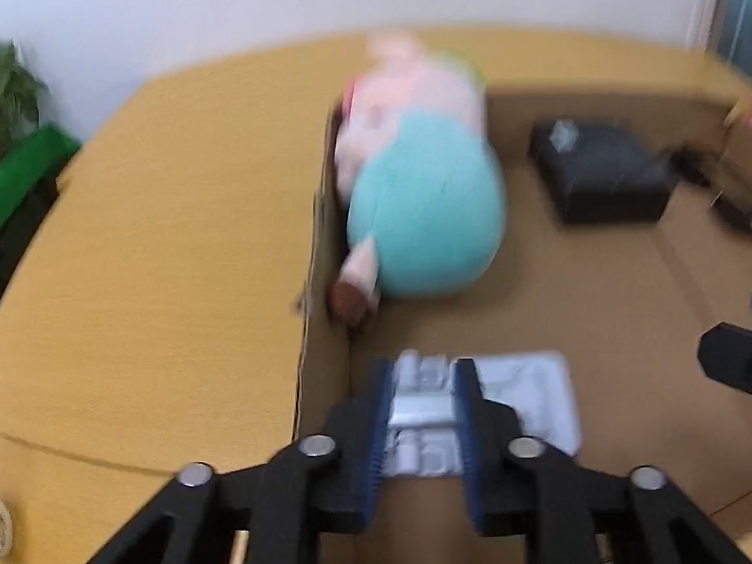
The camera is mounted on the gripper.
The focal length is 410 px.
**Question:** To get the cardboard box seen at [625, 300] to the teal plush toy, which way does it have to go in the frame: down or up?
**Answer:** up

**Question:** in the frame, does the teal plush toy sit left or right of the black case seen at [600, 175]?
**Answer:** left

**Question:** Which way sideways should the cardboard box seen at [625, 300] move so that it sits halfway across the photo horizontally?
**Answer:** left

**Question:** If the gripper fingers can only open to 5 centimeters, is the teal plush toy narrow enough to fit between them? Write 1 for yes and 0 for no.
**Answer:** 0

**Question:** Considering only the image's vertical axis, to reach the cardboard box seen at [625, 300], which way does the black case seen at [600, 175] need to move?
**Answer:** down

